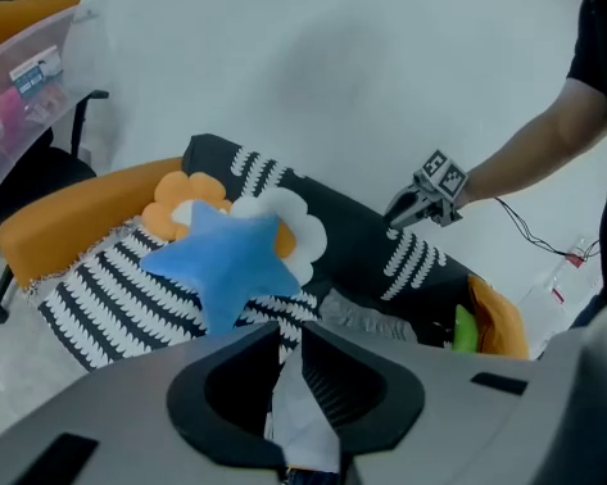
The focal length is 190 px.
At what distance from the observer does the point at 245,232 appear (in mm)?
449

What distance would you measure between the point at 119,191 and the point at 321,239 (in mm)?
617

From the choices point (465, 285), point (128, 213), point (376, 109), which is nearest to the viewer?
point (128, 213)

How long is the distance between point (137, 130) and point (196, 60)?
1.425 ft

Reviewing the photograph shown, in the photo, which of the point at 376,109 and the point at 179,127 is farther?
the point at 179,127

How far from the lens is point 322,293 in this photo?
0.648 meters

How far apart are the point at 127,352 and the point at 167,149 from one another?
783 millimetres

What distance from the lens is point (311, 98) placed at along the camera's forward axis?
541mm

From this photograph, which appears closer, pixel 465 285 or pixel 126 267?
pixel 126 267

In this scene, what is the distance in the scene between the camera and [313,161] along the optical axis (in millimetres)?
646

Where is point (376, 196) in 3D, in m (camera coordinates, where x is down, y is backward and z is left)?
(-0.165, -0.684, -0.272)

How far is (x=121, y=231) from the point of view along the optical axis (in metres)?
0.409

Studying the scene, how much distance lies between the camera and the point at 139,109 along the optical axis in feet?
1.899

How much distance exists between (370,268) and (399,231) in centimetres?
18.0

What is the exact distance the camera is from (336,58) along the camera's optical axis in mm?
464

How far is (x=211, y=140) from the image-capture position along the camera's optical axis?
602 mm

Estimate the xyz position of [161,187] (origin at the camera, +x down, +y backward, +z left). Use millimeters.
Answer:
(-162, -491, 438)

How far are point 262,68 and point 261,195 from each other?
0.451 metres

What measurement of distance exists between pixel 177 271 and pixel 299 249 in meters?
0.366

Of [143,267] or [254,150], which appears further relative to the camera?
[254,150]

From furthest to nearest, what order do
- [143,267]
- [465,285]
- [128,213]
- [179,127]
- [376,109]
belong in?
[465,285] > [179,127] > [376,109] > [128,213] > [143,267]

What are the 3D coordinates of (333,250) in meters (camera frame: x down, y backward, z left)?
(0.030, -0.694, -0.106)

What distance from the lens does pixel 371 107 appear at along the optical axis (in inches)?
21.07
